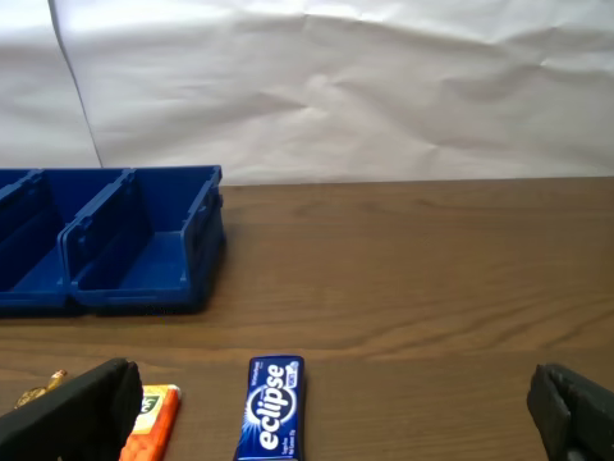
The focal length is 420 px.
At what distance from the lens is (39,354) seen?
345mm

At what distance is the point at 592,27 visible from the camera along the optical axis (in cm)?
50.8

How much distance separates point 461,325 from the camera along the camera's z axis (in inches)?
13.82

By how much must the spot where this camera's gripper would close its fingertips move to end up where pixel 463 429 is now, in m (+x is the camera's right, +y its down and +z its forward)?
(0.095, 0.099, 0.167)

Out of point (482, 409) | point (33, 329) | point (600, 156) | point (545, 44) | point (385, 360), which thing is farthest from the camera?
point (600, 156)

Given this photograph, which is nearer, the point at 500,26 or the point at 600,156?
the point at 500,26

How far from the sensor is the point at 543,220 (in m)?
0.509

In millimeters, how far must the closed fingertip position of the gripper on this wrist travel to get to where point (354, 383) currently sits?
222

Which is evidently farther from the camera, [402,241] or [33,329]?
[402,241]

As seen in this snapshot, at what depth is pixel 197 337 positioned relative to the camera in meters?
0.354

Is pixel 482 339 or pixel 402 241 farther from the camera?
pixel 402 241

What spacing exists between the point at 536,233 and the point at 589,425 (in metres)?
0.465

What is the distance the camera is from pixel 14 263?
424 millimetres

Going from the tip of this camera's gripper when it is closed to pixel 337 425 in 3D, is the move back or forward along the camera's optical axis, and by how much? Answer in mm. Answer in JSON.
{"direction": "forward", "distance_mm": 176}

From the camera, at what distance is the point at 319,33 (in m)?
0.506

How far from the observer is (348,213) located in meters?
0.541

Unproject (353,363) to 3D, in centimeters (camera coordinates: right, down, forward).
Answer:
(3.7, 10.3, 32.1)

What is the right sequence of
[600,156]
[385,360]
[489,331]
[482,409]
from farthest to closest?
[600,156] → [489,331] → [385,360] → [482,409]

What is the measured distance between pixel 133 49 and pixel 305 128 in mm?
226

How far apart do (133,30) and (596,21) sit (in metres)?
0.572

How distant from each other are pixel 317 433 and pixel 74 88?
0.510 m

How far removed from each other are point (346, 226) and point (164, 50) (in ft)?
1.000

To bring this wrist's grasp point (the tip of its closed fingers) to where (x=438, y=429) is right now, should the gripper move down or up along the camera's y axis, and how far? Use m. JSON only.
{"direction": "down", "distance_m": 0.099}

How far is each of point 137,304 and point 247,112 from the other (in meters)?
0.298

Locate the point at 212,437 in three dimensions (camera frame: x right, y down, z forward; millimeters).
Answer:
(-60, 133, 273)

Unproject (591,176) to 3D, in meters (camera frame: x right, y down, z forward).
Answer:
(0.446, -0.085, 0.621)

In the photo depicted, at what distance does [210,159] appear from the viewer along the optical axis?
1.953 feet
